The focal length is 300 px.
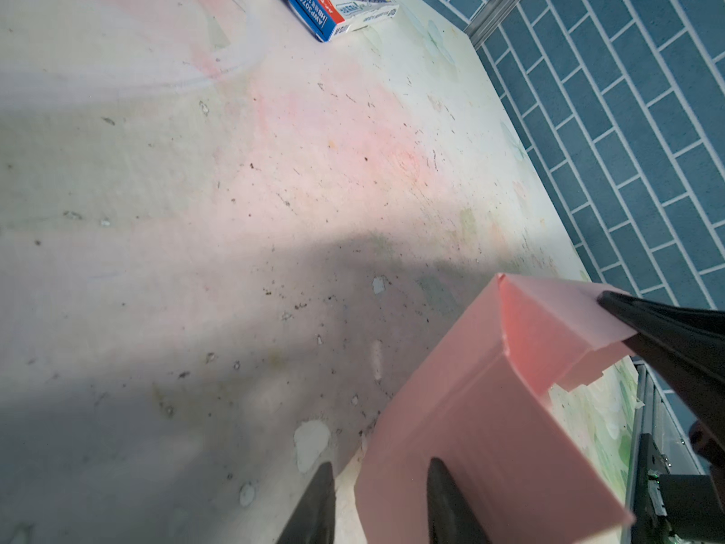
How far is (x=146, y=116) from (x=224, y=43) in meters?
0.086

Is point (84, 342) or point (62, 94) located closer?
point (84, 342)

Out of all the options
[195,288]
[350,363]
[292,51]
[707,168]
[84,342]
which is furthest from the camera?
[707,168]

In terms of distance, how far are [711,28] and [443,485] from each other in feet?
2.471

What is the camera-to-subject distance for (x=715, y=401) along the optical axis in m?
0.105

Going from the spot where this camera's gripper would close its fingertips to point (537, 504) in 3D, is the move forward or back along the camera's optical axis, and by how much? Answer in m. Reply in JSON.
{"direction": "back", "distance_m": 0.018}

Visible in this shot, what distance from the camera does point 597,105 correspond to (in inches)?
22.64

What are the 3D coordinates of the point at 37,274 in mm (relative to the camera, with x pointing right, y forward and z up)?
(-112, 112, -1)

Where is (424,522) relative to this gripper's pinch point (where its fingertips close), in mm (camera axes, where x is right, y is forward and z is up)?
(17, 7, -21)

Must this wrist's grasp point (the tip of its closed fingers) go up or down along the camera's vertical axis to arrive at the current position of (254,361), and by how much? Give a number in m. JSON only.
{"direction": "up", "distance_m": 0.019}

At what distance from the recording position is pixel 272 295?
159 millimetres

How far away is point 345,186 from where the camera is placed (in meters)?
0.229

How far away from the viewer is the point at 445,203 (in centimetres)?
31.4

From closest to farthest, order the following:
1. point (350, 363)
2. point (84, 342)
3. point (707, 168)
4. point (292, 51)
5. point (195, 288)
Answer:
point (84, 342)
point (195, 288)
point (350, 363)
point (292, 51)
point (707, 168)

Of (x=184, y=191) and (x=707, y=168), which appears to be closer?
(x=184, y=191)

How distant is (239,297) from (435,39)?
0.533 metres

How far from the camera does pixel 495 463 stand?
0.260 ft

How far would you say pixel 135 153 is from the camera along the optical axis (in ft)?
0.491

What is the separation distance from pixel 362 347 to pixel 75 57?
18.6 centimetres

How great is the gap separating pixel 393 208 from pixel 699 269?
2.026 ft

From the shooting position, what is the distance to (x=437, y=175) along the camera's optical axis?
0.327 m

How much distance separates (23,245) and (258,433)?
0.104 m

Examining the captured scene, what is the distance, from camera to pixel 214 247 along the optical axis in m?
0.152

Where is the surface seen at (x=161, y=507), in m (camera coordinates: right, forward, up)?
(-0.069, 0.103, -0.076)

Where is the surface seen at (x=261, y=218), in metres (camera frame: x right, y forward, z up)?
(-0.055, 0.174, 0.027)

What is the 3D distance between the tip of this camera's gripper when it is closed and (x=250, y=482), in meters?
0.062

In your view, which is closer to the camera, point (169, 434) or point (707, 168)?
point (169, 434)
